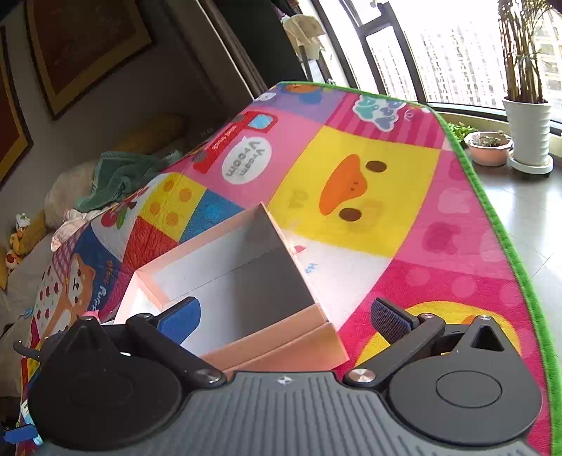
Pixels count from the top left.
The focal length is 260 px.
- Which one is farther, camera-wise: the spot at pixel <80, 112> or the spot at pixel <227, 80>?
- The spot at pixel <80, 112>
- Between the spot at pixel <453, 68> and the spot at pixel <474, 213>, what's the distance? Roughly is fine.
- 2.31 metres
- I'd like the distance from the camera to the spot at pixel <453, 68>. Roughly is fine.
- 1.54 metres
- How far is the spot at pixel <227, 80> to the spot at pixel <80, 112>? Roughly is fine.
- 0.95 metres
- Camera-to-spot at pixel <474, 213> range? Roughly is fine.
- 0.23 metres
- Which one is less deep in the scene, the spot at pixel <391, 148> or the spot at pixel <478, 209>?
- The spot at pixel <478, 209>
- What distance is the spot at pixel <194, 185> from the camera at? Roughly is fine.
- 0.39 metres
